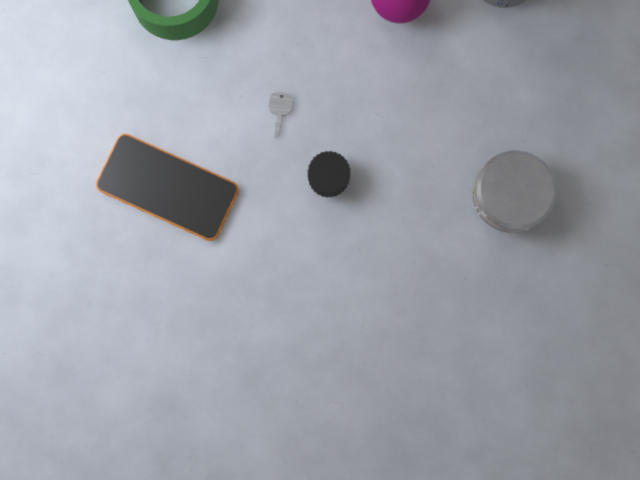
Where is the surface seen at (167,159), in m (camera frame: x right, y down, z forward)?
(-0.165, -0.087, 1.063)

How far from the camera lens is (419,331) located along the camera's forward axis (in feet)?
3.446

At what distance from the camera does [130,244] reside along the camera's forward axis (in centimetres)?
106.0

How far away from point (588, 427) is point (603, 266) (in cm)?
17.2

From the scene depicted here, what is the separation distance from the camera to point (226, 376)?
1.043 metres

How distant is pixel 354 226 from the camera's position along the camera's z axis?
3.490ft

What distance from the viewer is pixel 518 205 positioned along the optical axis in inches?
40.65

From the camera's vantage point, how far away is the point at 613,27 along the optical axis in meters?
1.094

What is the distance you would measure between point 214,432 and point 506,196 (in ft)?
1.295

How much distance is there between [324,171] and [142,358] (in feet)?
0.908

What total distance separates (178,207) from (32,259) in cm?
16.6

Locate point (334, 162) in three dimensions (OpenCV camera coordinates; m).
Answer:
(0.015, -0.082, 1.043)

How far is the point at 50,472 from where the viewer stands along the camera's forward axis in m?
1.029

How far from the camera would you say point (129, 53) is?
1.086 meters
